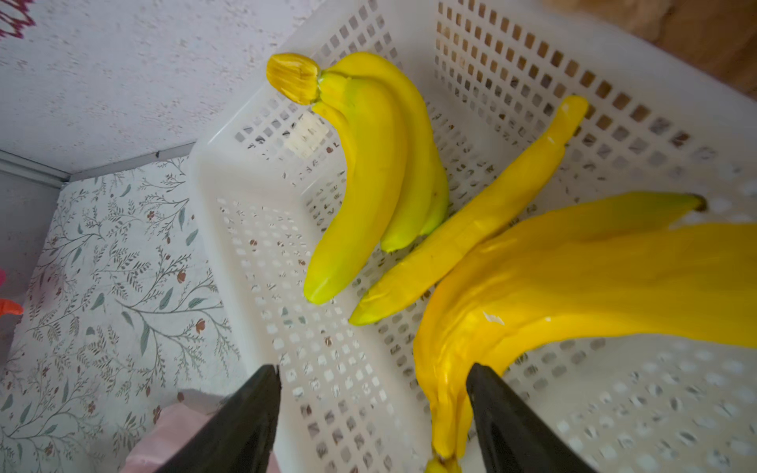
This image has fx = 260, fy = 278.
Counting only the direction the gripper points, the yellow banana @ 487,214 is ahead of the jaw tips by 12 centimeters.
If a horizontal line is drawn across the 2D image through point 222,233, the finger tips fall below it.
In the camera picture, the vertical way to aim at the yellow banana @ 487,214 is up.
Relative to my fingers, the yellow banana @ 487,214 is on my right.
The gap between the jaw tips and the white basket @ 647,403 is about 20 centimeters.
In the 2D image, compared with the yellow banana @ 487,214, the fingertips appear lower.
